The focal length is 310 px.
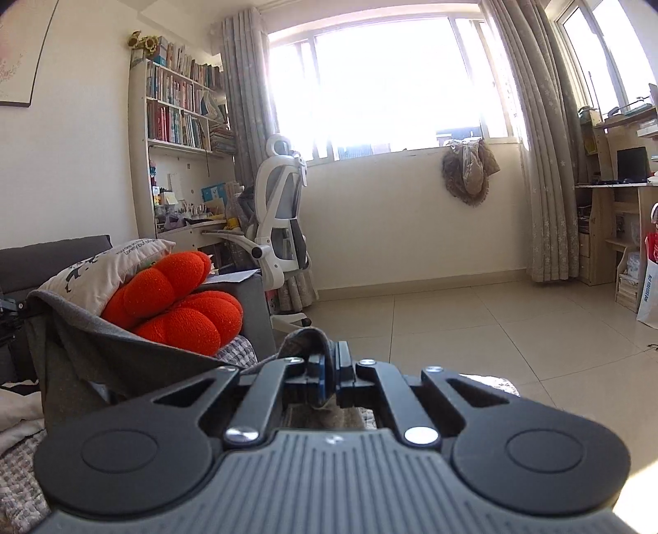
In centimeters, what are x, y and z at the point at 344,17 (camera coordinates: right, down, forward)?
(10.2, -205.8, 182.5)

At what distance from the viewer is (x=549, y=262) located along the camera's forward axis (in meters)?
1.719

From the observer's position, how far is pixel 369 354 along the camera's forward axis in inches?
55.82

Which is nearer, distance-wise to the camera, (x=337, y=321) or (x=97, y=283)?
(x=97, y=283)

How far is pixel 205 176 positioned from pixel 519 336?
2.271 metres

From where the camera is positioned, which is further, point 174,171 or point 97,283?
point 174,171

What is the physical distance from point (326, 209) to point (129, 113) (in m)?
1.549

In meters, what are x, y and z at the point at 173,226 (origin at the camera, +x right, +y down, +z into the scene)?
(-0.780, -0.229, 1.356)

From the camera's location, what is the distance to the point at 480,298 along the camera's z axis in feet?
6.044

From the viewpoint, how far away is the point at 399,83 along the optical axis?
1.987 metres

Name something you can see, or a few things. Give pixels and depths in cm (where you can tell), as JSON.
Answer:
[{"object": "window wall", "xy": [391, 230]}, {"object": "checked bed cover", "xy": [21, 473]}, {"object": "orange pumpkin cushion", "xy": [181, 304], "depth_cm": 70.1}, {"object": "white printed pillow", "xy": [103, 267], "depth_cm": 62.4}]

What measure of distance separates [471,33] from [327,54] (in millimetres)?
1224

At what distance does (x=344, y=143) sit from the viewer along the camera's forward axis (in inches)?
86.38

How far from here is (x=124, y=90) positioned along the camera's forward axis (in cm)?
118.3

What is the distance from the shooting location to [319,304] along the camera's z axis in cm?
228.1

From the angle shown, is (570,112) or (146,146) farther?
(570,112)

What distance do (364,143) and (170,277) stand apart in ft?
6.264

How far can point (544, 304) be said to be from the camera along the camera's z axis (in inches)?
59.68
